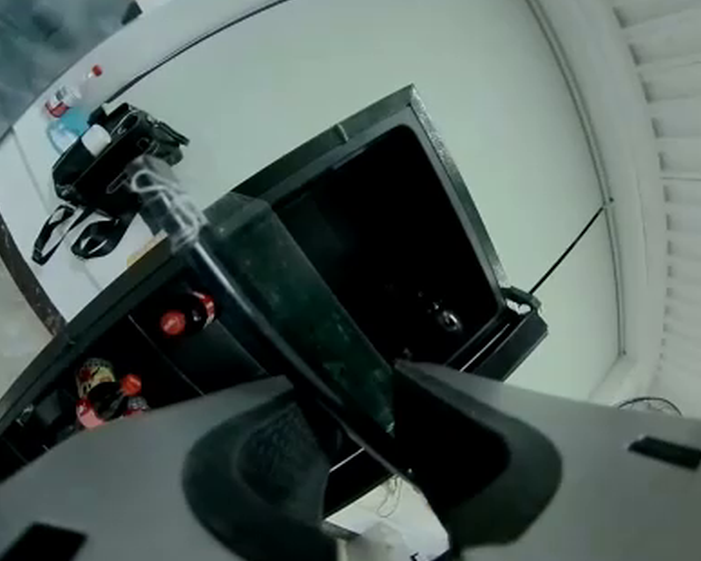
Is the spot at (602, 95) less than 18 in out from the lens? no
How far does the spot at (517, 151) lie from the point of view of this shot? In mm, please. 1088
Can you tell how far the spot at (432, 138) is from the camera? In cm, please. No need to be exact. 30
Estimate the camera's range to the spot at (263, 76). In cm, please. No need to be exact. 76
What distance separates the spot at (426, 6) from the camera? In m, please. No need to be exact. 0.79
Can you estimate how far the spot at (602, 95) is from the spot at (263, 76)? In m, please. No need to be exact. 1.87
